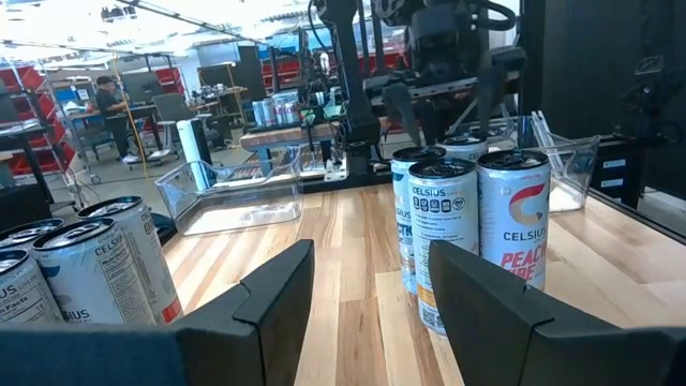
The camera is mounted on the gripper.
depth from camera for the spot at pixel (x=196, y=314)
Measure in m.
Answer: 0.062 metres.
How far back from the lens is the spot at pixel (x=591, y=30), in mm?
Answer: 735 millimetres.
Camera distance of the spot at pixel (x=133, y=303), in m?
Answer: 0.291 metres.
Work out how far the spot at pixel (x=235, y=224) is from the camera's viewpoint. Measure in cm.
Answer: 66.0 centimetres.
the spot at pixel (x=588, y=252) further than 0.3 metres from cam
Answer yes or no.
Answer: Yes.
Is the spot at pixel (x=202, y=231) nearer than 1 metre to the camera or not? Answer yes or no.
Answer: Yes.
